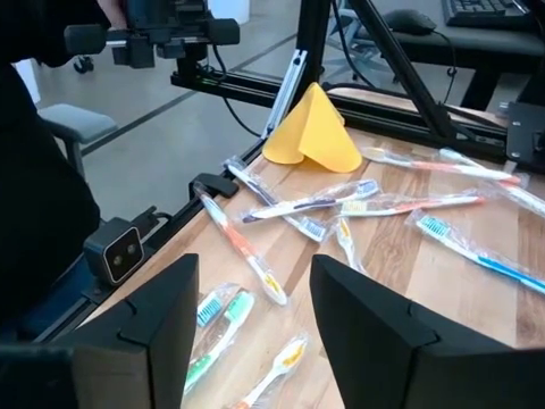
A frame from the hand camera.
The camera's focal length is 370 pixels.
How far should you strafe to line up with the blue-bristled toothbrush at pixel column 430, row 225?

Right 224 mm

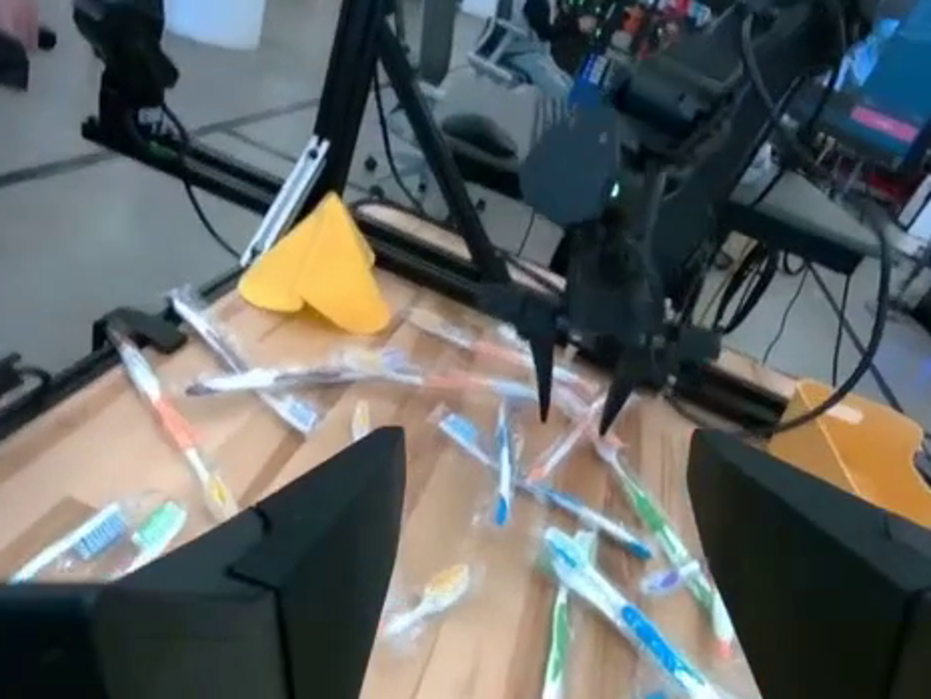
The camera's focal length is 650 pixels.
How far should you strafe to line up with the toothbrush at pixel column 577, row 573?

Right 45 mm

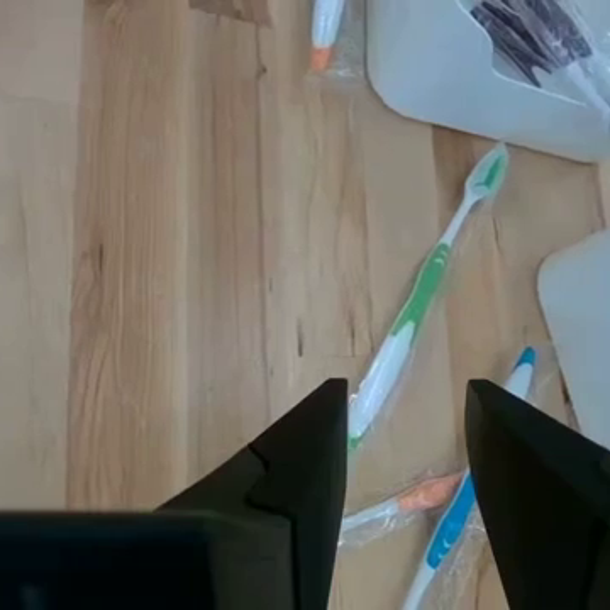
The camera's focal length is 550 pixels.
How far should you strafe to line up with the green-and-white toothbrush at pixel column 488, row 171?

Right 66 mm

